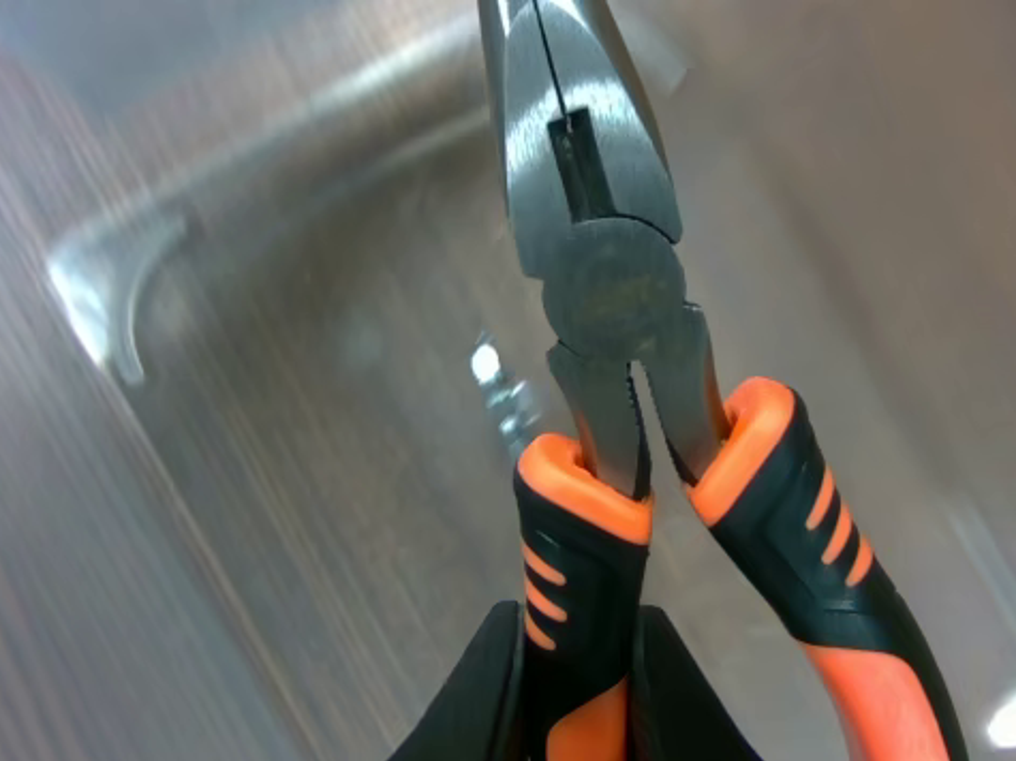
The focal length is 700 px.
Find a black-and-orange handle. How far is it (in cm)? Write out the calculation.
Position in the image: (587, 526)
Endpoints: (527, 601), (638, 601)
Apparent size = 638 - 527 = 111 px
Actual size: about 1.2 cm
Distance = focal length * actual size / apparent size = 700 * 1.2 / 111 = 7.6 cm
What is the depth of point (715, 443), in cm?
7.7
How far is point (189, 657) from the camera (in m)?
0.157
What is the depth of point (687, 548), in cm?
17.0
